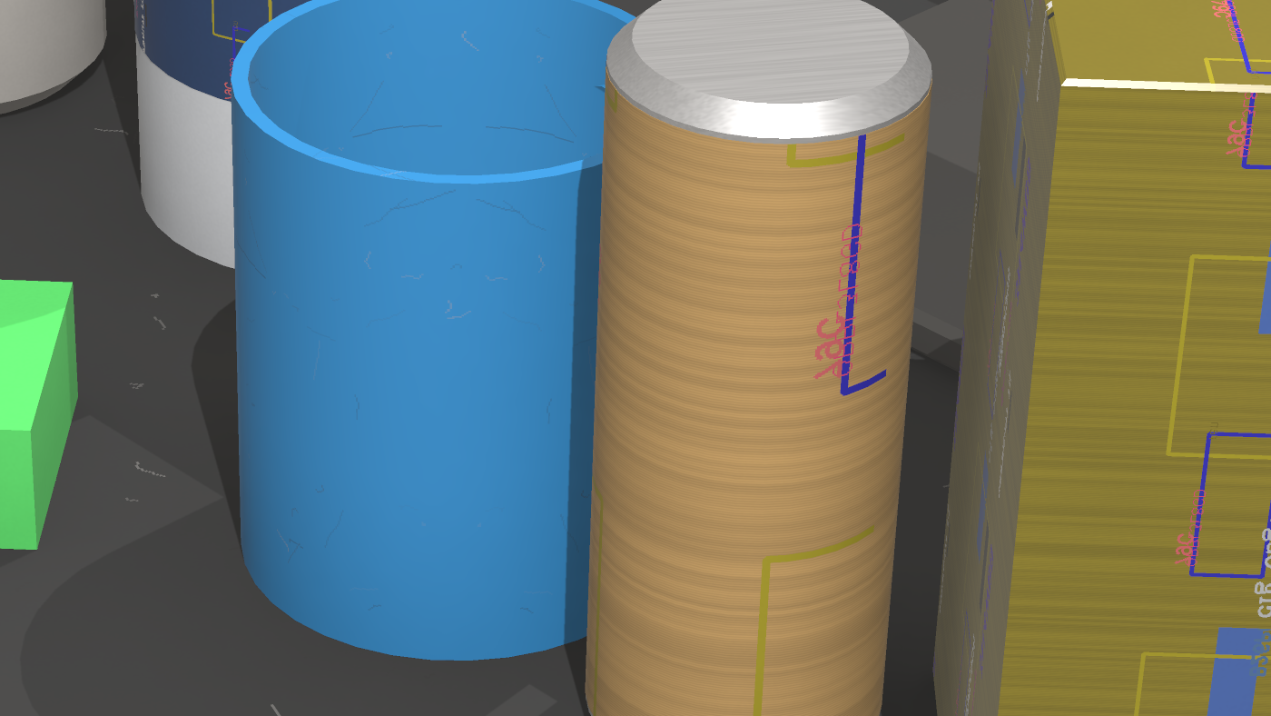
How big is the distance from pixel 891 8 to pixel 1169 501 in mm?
392

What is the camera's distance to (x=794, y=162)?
1.998ft

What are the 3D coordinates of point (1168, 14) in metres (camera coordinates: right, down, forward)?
(0.077, -0.049, 0.558)

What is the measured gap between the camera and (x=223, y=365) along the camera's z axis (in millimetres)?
794

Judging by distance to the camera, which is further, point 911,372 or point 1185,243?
point 911,372

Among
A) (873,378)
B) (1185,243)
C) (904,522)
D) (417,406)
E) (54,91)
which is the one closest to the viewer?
(1185,243)

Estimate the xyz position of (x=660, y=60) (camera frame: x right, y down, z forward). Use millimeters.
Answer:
(4, -48, 620)

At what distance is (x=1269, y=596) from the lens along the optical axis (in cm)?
58.2

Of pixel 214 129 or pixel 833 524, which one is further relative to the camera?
pixel 214 129

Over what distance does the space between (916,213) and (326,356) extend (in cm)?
11.4

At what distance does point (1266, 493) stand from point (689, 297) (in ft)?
0.340

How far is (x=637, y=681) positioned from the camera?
26.30 inches

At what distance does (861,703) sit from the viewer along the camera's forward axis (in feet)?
2.216

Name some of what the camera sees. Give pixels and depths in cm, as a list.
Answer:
- can (752,355): 62.7 cm

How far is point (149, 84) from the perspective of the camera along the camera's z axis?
0.828 meters

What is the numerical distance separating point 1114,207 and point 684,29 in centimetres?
10.6

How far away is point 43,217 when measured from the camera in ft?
2.773

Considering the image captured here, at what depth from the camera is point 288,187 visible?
67.0 centimetres
